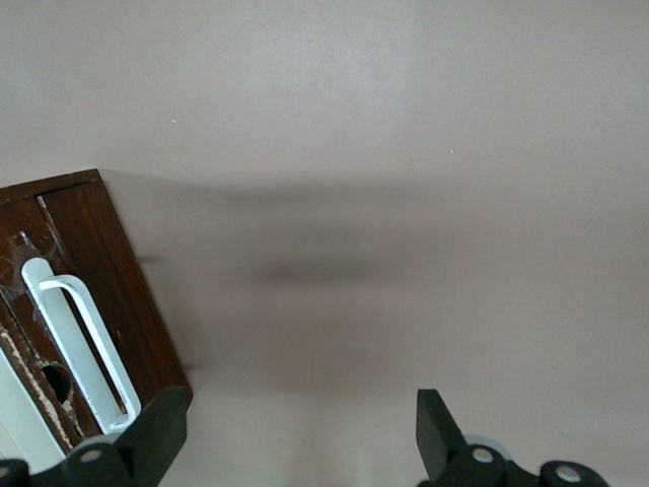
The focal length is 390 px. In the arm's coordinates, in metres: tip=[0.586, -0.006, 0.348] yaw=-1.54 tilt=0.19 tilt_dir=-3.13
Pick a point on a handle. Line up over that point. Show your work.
Handle: pixel (44, 284)
Going straight down, the gripper lands at: (316, 195)
Error right in the picture ≈ -0.242 m
Error up in the picture ≈ -0.042 m
Picture right, in the arm's axes = (cos(yaw), sin(yaw)) = (cos(-1.54), sin(-1.54)) = (0.031, -1.000)
Picture up, in the arm's axes = (-sin(yaw), cos(yaw)) = (1.000, 0.031)
Move = error right * picture right + error up * picture up = -0.242 * (0.031, -1.000) + (-0.042) * (1.000, 0.031) = (-0.050, 0.241) m
Goal = tip + move = (0.586, -0.006) + (-0.050, 0.241) = (0.536, 0.235) m
Length of the move = sqrt((-0.050)^2 + 0.241^2) = 0.246 m
Lined up before moving (within 0.02 m)? 0.246 >= 0.02, so no
